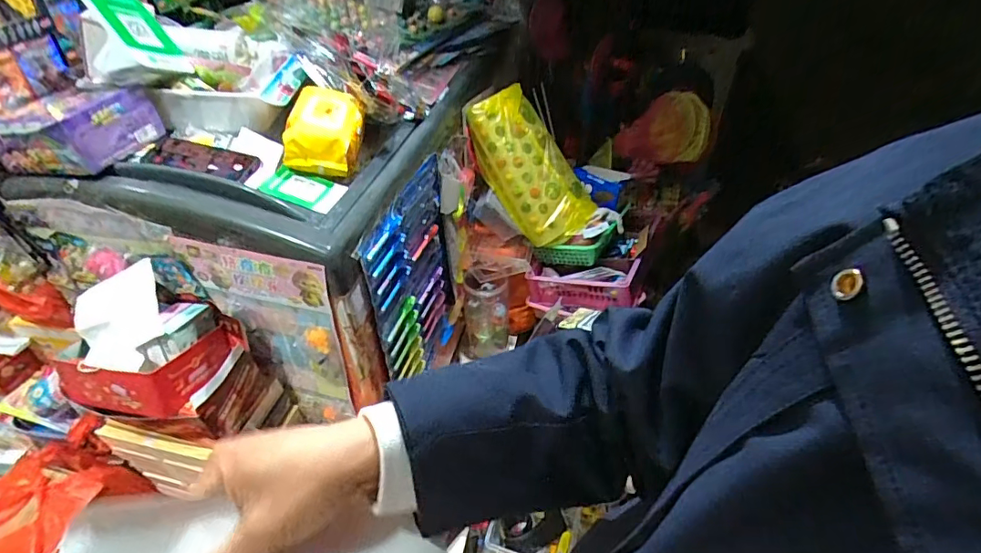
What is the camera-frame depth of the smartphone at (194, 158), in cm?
84.5
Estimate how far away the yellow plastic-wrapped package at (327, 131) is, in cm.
91.2
